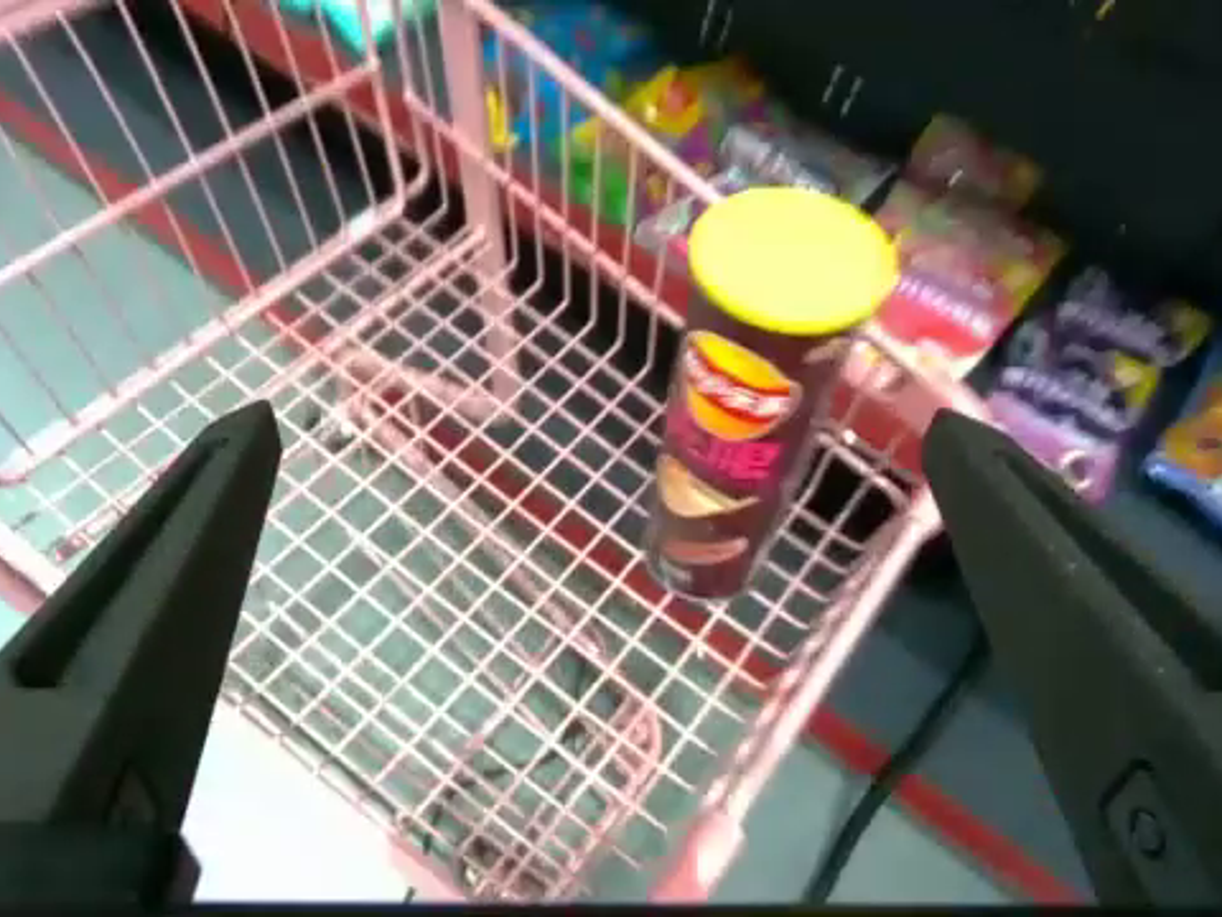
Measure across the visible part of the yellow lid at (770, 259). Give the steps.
Actual size ~ 7.3 cm
Opposite edges: (689, 254), (898, 268)
Size in pixels = sqrt((898 - 689)**2 + (268 - 254)**2) = 209 px
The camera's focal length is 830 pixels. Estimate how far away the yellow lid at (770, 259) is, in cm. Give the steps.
Distance from the camera = focal length * actual size / size in pixels = 830 * 7.3 / 209 = 29.0 cm
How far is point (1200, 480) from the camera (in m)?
0.609
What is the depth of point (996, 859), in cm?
92.0
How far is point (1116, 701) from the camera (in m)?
0.084
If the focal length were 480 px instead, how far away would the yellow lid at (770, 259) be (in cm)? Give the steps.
Distance from the camera = focal length * actual size / size in pixels = 480 * 7.3 / 209 = 16.8 cm
